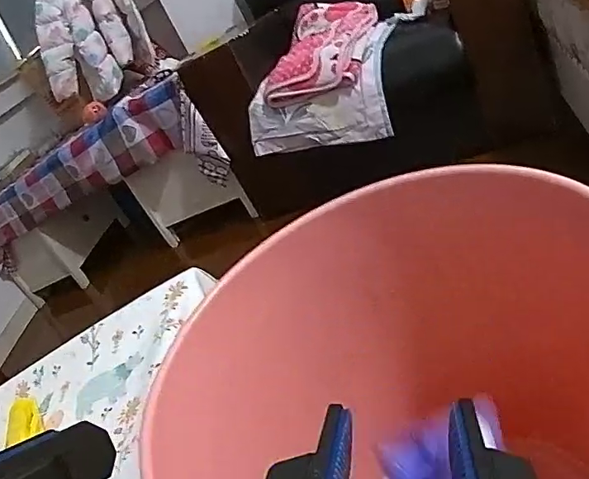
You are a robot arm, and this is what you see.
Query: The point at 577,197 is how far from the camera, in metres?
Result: 0.190 metres
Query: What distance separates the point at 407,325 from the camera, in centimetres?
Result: 29.7 centimetres
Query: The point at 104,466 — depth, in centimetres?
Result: 13.6 centimetres
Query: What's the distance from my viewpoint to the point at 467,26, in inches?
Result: 42.2 inches
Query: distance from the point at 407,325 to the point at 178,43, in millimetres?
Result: 1972 millimetres
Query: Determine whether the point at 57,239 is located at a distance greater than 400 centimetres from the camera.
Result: no
